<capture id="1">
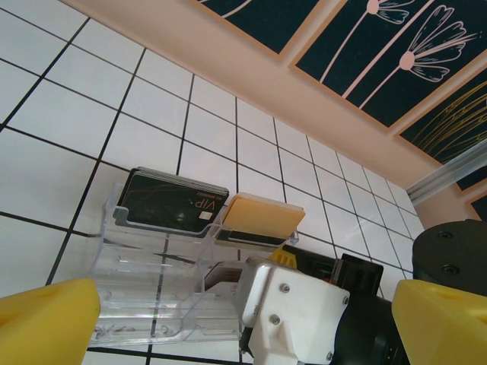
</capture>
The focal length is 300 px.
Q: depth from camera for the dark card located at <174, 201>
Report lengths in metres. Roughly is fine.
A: Measured from the camera, the dark card located at <174, 201> is 0.26 m away.
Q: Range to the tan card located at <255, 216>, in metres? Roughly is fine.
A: The tan card located at <255, 216> has a depth from the camera of 0.30 m.
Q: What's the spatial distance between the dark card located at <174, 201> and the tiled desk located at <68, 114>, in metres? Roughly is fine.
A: The dark card located at <174, 201> and the tiled desk located at <68, 114> are 0.22 m apart.
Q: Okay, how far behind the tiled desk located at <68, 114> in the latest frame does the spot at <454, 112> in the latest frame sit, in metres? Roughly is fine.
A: The depth offset of the spot at <454, 112> in the latest frame relative to the tiled desk located at <68, 114> in the latest frame is 0.35 m.
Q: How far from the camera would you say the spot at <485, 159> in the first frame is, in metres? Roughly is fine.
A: In camera coordinates, the spot at <485, 159> in the first frame has a depth of 0.80 m.
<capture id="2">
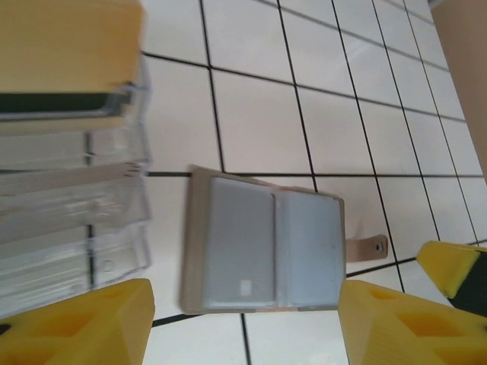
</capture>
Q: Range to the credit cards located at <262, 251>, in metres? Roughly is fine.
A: The credit cards located at <262, 251> lie at roughly 0.23 m from the camera.
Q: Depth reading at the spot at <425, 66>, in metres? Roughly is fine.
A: Looking through the camera, the spot at <425, 66> is about 0.49 m away.
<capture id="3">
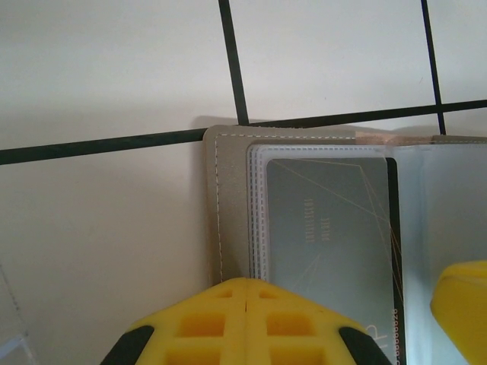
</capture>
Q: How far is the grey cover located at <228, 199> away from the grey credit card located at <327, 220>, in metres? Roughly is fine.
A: The grey cover located at <228, 199> and the grey credit card located at <327, 220> sit about 0.03 m from each other.
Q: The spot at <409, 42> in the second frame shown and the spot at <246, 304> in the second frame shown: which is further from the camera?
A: Of the two, the spot at <409, 42> in the second frame shown and the spot at <246, 304> in the second frame shown, the farther is the spot at <409, 42> in the second frame shown.
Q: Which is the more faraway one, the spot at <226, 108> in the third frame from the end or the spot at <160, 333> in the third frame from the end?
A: Measured from the camera, the farther of the spot at <226, 108> in the third frame from the end and the spot at <160, 333> in the third frame from the end is the spot at <226, 108> in the third frame from the end.
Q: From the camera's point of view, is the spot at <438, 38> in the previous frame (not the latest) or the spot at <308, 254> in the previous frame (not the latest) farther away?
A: Given the spot at <308, 254> in the previous frame (not the latest) and the spot at <438, 38> in the previous frame (not the latest), the farther one from the lens is the spot at <438, 38> in the previous frame (not the latest).
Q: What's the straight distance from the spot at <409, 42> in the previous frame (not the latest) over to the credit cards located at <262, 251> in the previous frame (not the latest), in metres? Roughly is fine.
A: The credit cards located at <262, 251> in the previous frame (not the latest) lies at a distance from the spot at <409, 42> in the previous frame (not the latest) of about 0.46 m.
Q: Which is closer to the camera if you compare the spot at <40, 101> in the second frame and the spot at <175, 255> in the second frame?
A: Between the spot at <40, 101> in the second frame and the spot at <175, 255> in the second frame, the lens is nearest to the spot at <40, 101> in the second frame.
